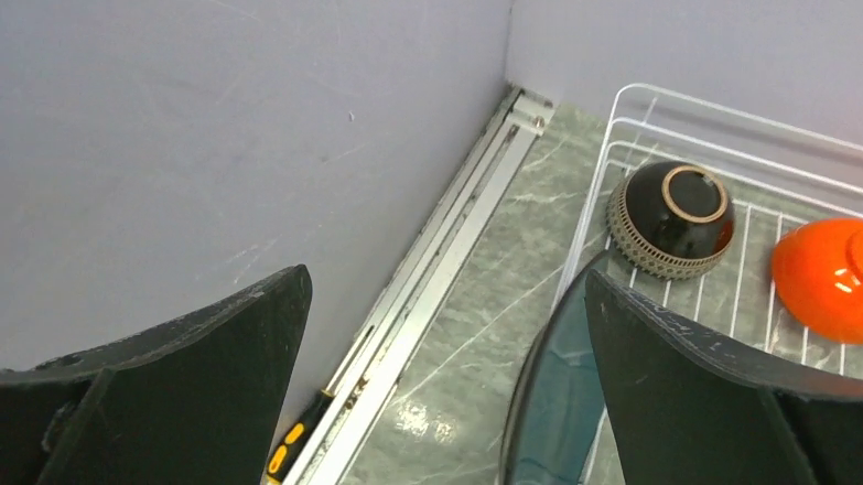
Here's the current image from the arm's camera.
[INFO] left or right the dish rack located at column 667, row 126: Right
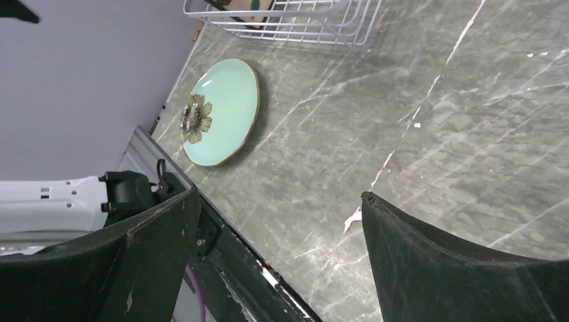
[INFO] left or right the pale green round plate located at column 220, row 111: Left
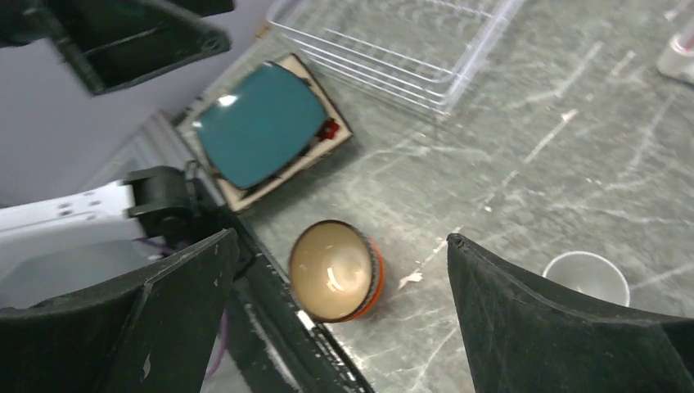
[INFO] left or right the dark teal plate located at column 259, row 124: Left
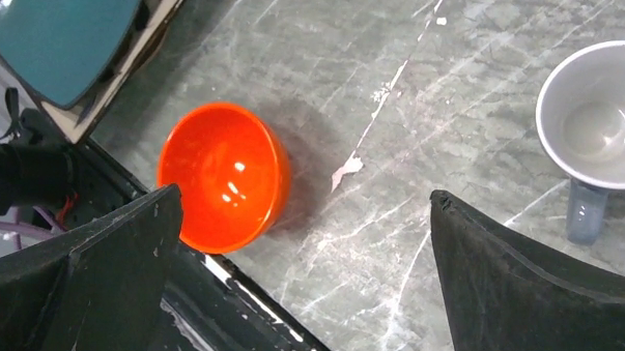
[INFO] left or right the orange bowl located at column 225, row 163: Left
